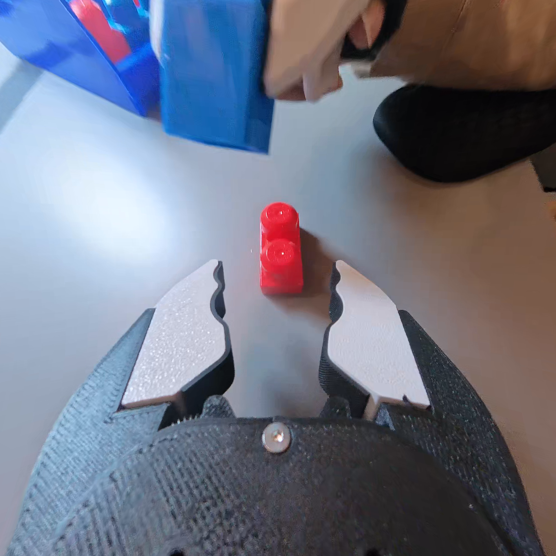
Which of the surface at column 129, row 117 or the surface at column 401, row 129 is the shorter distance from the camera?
the surface at column 401, row 129

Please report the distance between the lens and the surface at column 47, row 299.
about 18.9 cm

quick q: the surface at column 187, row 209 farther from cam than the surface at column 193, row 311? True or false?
true

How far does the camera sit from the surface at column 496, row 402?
about 15.1 cm

